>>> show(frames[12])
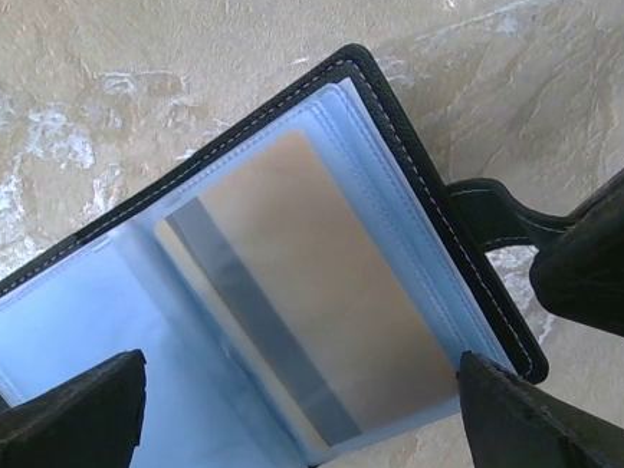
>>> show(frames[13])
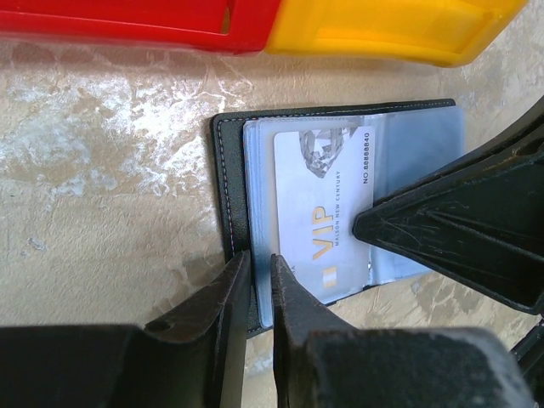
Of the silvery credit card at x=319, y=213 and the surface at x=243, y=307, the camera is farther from the silvery credit card at x=319, y=213.
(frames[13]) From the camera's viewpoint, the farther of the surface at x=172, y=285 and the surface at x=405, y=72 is the surface at x=405, y=72.
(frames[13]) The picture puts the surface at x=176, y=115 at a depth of 13.2 cm.
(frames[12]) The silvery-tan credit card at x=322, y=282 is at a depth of 15.2 cm.
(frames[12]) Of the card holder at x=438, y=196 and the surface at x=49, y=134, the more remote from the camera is the surface at x=49, y=134.
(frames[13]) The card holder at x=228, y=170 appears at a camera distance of 13.9 cm.
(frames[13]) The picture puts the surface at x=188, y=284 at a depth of 14.3 cm.
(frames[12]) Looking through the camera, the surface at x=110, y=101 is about 16.6 cm away.
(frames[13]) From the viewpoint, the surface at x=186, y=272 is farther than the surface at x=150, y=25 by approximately 4.9 cm.
